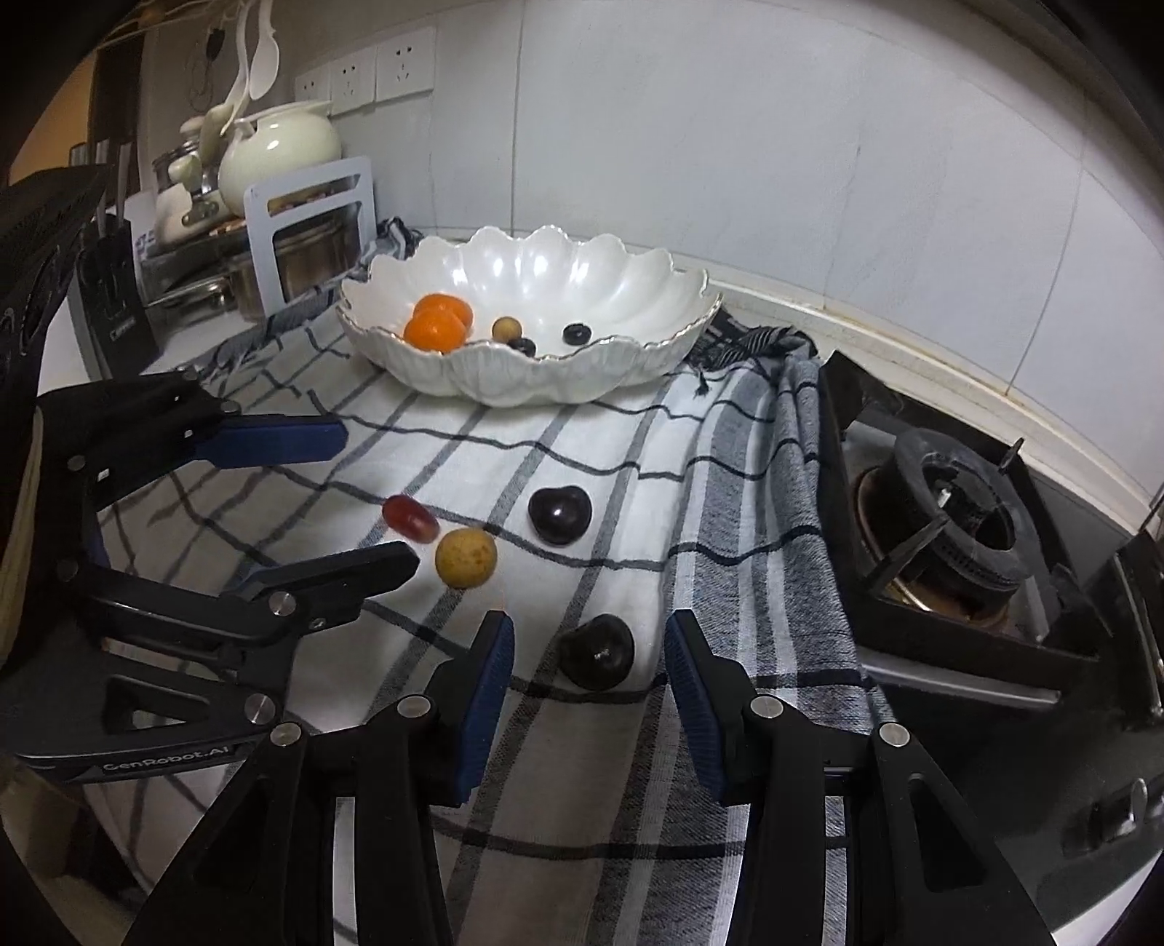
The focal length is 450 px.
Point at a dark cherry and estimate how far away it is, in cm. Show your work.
Location: (596, 650)
Edge pixels: (564, 675), (632, 636)
Apparent size = √((632 - 564)² + (675 - 636)²) = 78 px
True size ≈ 2.8 cm
Distance = focal length · true size / apparent size = 450 · 2.8 / 78 = 16.2 cm
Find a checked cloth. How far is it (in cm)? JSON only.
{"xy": [627, 452], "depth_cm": 25.5}
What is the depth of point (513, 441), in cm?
25.7
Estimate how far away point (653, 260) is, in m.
0.36
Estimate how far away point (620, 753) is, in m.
0.14
